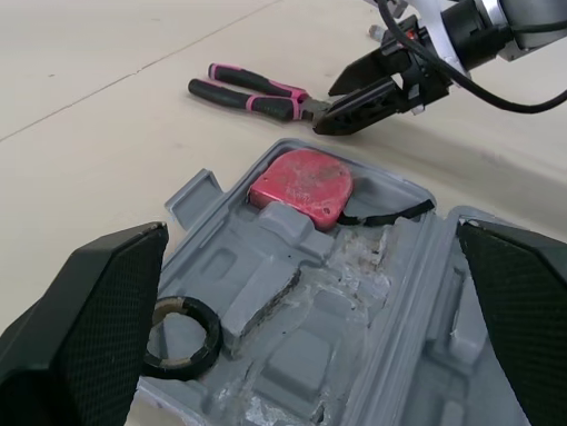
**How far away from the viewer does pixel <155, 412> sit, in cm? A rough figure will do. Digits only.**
20

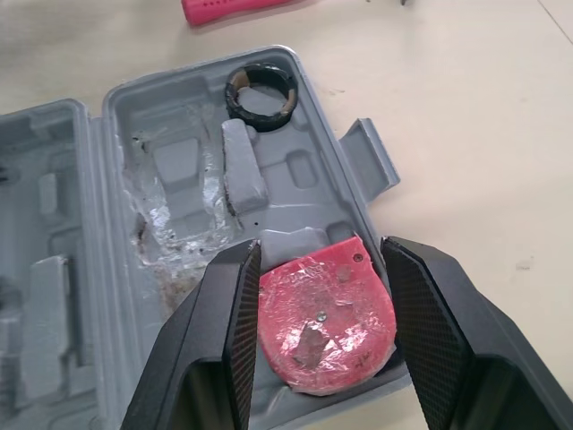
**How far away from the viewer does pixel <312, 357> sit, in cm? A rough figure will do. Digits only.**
15

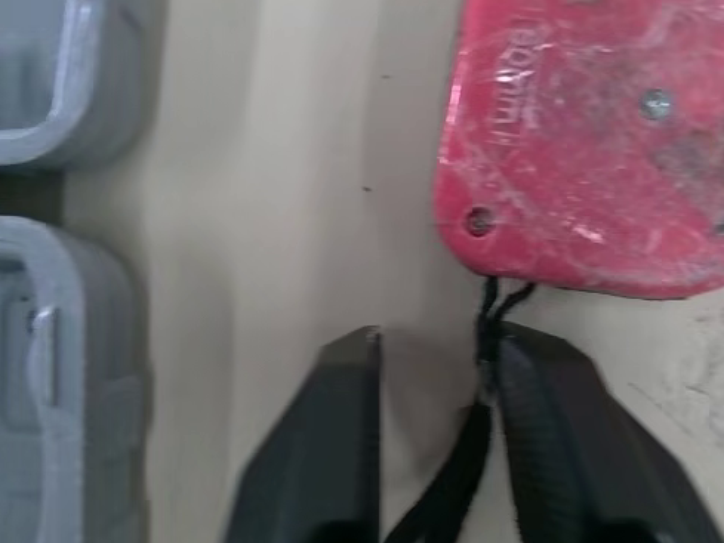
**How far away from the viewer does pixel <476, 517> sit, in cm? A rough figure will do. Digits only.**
10

